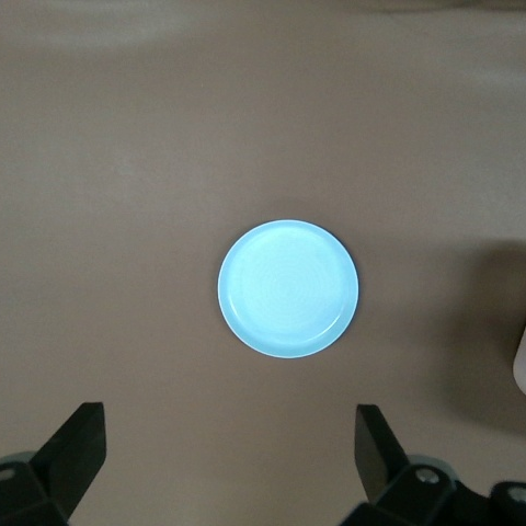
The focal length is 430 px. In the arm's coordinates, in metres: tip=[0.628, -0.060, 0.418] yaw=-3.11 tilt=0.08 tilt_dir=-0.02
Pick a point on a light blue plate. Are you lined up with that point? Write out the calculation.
Light blue plate: at (288, 276)
Going straight down, the gripper lands at: (275, 287)
Gap right in the image ~ 0.018 m
Gap up in the image ~ 0.015 m
Image right, in the arm's axes = (cos(yaw), sin(yaw)) = (cos(-3.11), sin(-3.11)) = (-1.000, -0.032)
Image up, in the arm's axes = (-sin(yaw), cos(yaw)) = (0.032, -1.000)
Move = gap right * image right + gap up * image up = 0.018 * (-1.000, -0.032) + 0.015 * (0.032, -1.000) = (-0.018, -0.016) m
Goal = tip + move = (0.628, -0.060) + (-0.018, -0.016) = (0.610, -0.076) m
Distance to move = sqrt((-0.018)**2 + (-0.016)**2) = 0.024 m
Lined up (within 0.02 m)? 0.024 >= 0.02, so no
